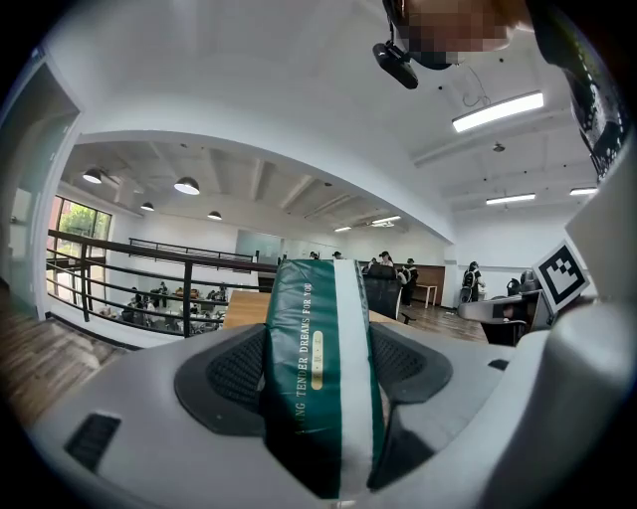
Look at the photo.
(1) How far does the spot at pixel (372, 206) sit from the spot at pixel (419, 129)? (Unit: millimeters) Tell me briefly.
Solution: Going straight from the spot at pixel (419, 129) to the spot at pixel (372, 206) covers 3310 mm.
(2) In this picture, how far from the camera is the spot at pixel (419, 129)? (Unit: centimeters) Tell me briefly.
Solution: The spot at pixel (419, 129) appears at a camera distance of 195.2 cm.
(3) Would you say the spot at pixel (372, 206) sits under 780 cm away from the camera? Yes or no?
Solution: Yes
